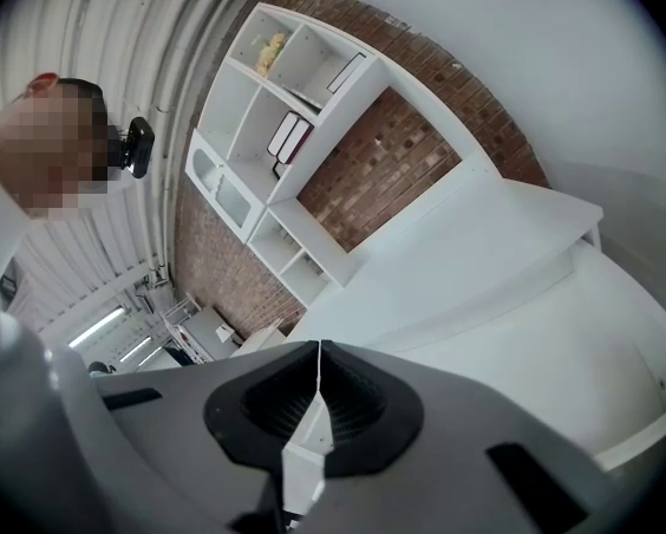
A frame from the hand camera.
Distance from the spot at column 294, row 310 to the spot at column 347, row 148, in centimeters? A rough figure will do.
Roughly 134 centimeters.
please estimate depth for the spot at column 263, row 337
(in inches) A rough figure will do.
Looks like 55 inches.
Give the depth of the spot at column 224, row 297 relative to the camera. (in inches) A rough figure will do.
I'd estimate 82 inches.
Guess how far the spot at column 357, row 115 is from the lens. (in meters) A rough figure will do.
Roughly 0.58 meters from the viewpoint.
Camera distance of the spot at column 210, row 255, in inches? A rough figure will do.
Depth: 69 inches.
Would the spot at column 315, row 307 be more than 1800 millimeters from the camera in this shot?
No.
